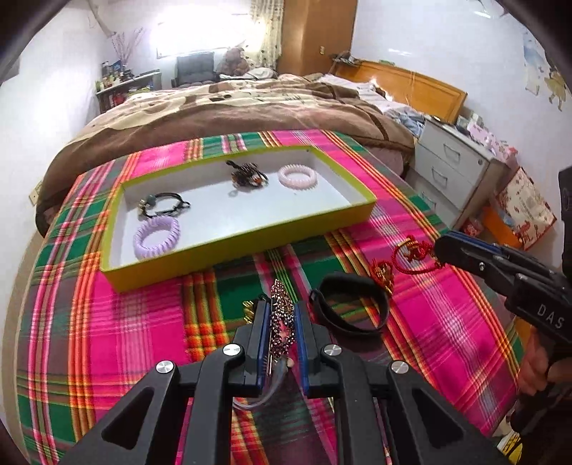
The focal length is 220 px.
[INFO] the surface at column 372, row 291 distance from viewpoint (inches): 6.8
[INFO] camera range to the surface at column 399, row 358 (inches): 5.6
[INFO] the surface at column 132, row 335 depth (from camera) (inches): 5.3
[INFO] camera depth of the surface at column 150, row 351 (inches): 5.1
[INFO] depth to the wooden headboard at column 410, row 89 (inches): 41.3
